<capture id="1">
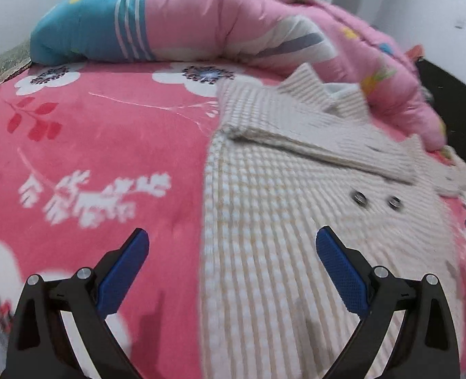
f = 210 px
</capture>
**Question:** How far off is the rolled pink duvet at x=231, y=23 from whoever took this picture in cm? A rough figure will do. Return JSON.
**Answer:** {"result_cm": 39}

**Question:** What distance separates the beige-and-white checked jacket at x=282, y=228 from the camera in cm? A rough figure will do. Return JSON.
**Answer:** {"result_cm": 18}

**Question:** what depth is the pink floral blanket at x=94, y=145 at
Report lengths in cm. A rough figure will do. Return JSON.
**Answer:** {"result_cm": 21}

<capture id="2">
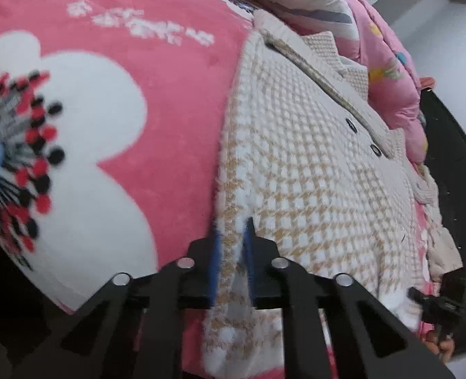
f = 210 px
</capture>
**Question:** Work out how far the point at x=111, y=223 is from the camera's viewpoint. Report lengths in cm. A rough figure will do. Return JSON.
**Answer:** {"result_cm": 9}

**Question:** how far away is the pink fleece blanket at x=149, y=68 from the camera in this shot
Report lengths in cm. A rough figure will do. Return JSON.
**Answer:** {"result_cm": 13}

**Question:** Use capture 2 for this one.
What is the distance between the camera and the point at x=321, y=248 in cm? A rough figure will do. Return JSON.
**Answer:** {"result_cm": 14}

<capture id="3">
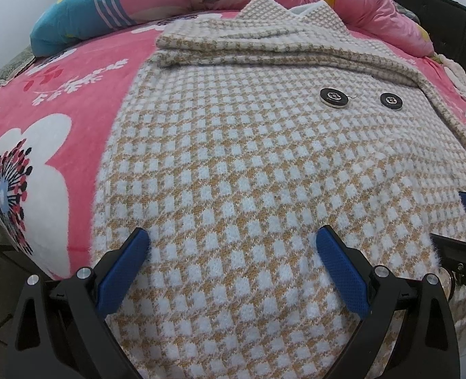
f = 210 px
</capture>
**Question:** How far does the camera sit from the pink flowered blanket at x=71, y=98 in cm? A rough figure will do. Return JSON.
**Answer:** {"result_cm": 19}

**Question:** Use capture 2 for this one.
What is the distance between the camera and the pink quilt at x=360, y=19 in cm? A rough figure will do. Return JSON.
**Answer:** {"result_cm": 41}

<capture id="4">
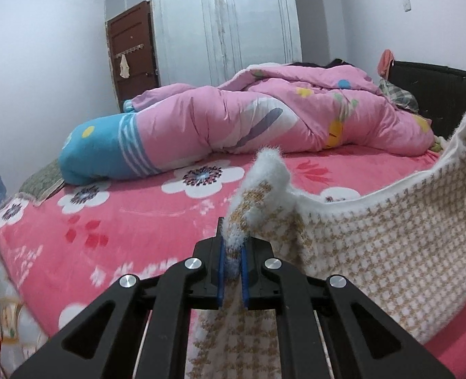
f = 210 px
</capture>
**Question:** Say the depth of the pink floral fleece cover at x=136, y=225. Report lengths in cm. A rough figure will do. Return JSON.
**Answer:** {"result_cm": 46}

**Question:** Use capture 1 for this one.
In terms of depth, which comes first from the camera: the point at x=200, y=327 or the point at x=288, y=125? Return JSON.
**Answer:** {"result": "point at x=200, y=327"}

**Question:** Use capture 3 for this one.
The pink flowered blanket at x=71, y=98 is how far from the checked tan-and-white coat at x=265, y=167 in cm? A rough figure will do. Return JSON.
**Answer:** {"result_cm": 25}

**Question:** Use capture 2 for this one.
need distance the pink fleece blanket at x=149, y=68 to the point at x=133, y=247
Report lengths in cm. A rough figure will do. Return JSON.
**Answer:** {"result_cm": 13}

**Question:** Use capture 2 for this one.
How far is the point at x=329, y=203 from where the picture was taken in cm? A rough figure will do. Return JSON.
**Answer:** {"result_cm": 15}

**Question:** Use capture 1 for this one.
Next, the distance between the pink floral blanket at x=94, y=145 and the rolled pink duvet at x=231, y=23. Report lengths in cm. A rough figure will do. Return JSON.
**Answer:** {"result_cm": 42}

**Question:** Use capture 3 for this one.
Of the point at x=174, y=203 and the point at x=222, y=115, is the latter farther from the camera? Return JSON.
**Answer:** {"result": true}

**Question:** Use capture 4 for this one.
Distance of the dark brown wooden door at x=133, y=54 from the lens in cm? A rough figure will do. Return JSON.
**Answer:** {"result_cm": 199}

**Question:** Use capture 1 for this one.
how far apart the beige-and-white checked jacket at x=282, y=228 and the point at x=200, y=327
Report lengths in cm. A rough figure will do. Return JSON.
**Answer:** {"result_cm": 11}

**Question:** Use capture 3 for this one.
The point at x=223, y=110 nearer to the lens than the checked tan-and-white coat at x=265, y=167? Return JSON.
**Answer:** {"result": false}

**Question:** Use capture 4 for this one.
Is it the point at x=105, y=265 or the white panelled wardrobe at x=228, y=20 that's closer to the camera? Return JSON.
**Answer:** {"result": "point at x=105, y=265"}

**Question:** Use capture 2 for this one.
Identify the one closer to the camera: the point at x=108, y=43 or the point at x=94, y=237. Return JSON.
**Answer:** {"result": "point at x=94, y=237"}

